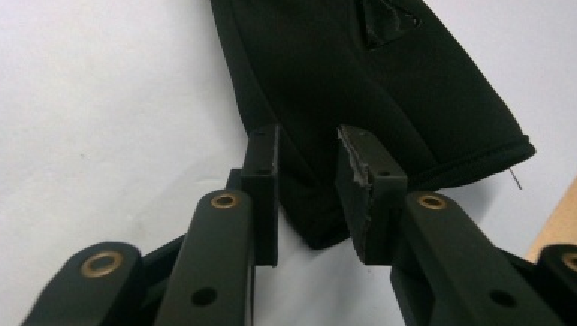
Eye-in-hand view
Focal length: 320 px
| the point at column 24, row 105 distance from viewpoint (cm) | 11.7 |
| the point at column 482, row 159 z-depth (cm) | 10.6 |
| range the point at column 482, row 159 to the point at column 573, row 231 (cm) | 5.6 |
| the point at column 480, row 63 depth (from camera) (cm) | 16.0 |
